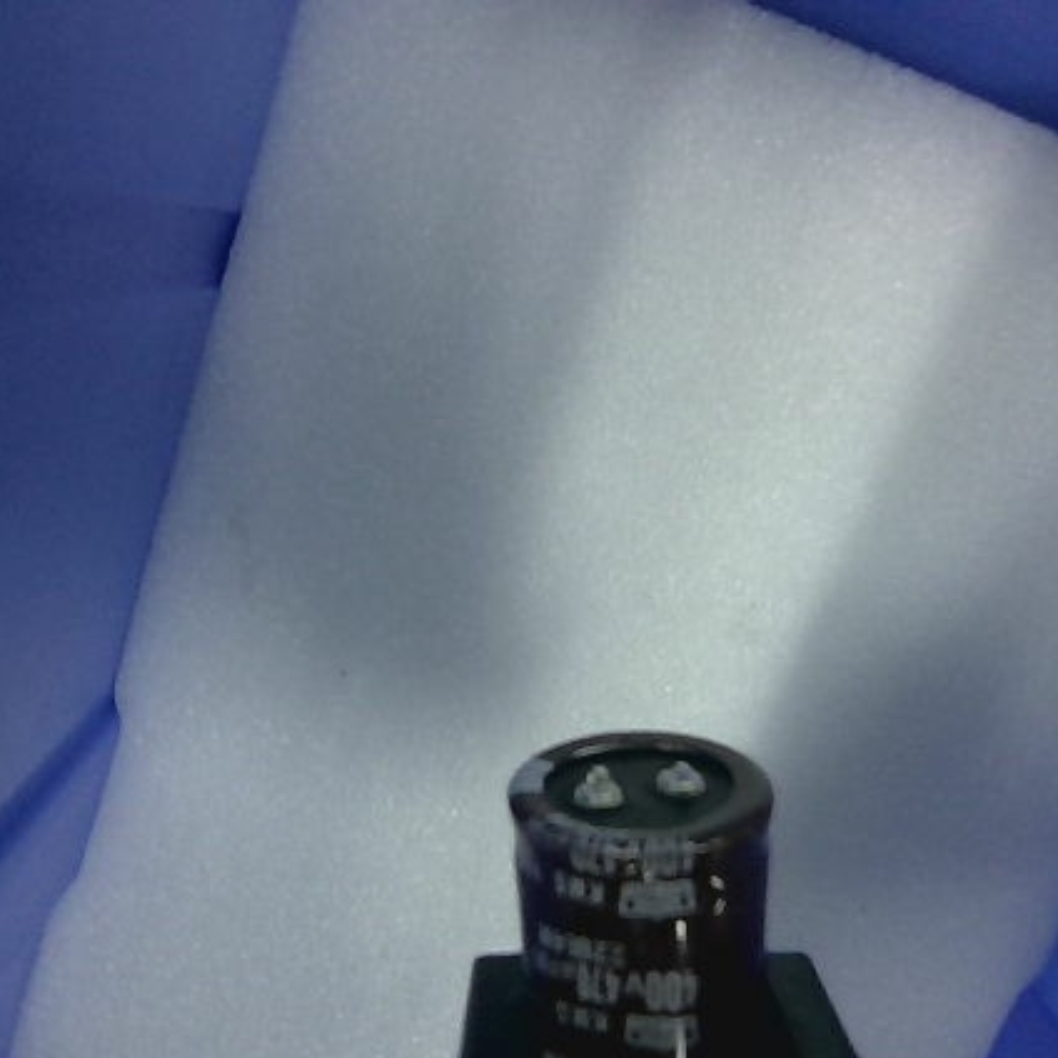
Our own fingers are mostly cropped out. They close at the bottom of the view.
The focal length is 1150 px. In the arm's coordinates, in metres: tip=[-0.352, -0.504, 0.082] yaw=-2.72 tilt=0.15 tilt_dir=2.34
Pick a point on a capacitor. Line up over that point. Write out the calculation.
Capacitor: pixel (640, 824)
Where the gripper would land: (642, 1024)
Gap right in the image ≈ -0.002 m
Gap up in the image ≈ 0.038 m
Image right, in the arm's axes = (cos(yaw), sin(yaw)) = (cos(-2.72), sin(-2.72)) = (-0.912, -0.409)
Image up, in the arm's axes = (-sin(yaw), cos(yaw)) = (0.409, -0.912)
Move = gap right · image right + gap up · image up = -0.002 · (-0.912, -0.409) + 0.038 · (0.409, -0.912) = (0.017, -0.034) m
New position = tip + move = (-0.352, -0.504) + (0.017, -0.034) = (-0.335, -0.538) m
Length of the move = √(0.017² + (-0.034)²) = 0.038 m
Lined up to begin with (within 0.02 m)? 0.038 ≥ 0.02, so no
